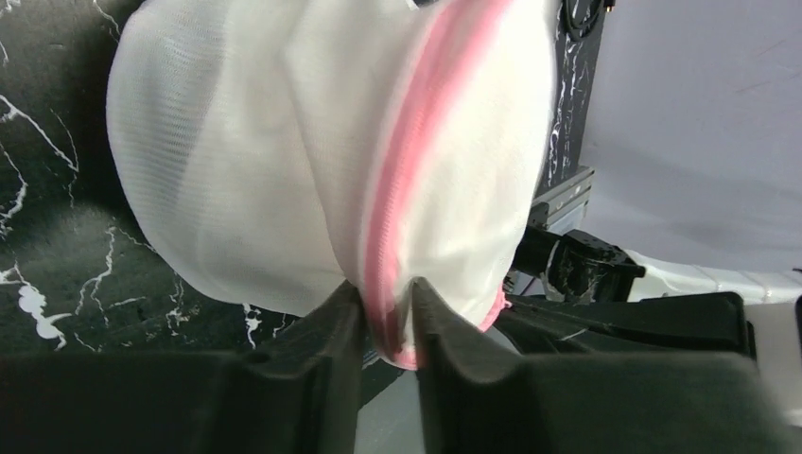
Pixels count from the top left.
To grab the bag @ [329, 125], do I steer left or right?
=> Should be left.
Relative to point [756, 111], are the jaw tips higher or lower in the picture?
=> The jaw tips are lower in the picture.
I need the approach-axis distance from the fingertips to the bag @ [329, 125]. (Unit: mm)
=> 12 millimeters more.
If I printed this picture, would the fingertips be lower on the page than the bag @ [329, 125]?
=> Yes.
